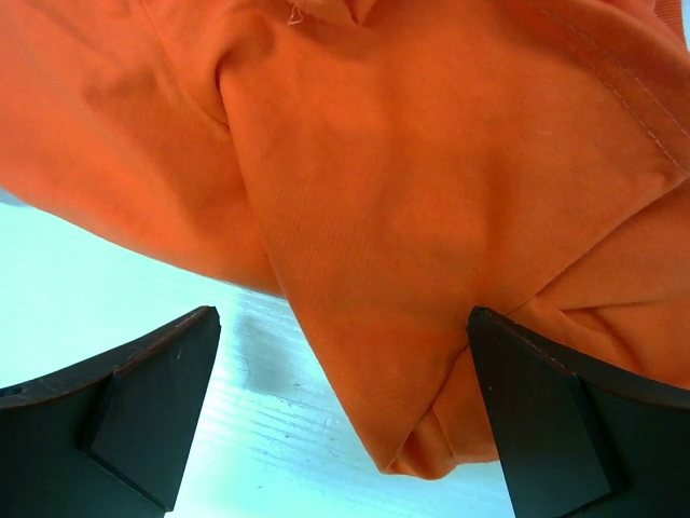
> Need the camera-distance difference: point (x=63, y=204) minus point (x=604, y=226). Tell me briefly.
Point (x=63, y=204) sits deeper in the scene than point (x=604, y=226), by 0.03 m.
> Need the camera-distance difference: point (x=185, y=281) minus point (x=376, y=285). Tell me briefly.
Point (x=185, y=281) sits deeper in the scene than point (x=376, y=285), by 0.03 m.
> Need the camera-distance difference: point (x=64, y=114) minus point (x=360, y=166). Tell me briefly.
Point (x=64, y=114) sits deeper in the scene than point (x=360, y=166), by 0.02 m.
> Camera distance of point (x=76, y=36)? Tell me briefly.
The range from the camera to point (x=76, y=36) is 0.16 m.
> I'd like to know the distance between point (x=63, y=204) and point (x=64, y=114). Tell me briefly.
Measured in 3D, the distance from point (x=63, y=204) to point (x=64, y=114) is 0.04 m.
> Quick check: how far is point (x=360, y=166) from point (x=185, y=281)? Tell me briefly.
In the real scene, point (x=360, y=166) and point (x=185, y=281) are separated by 0.08 m, point to point.
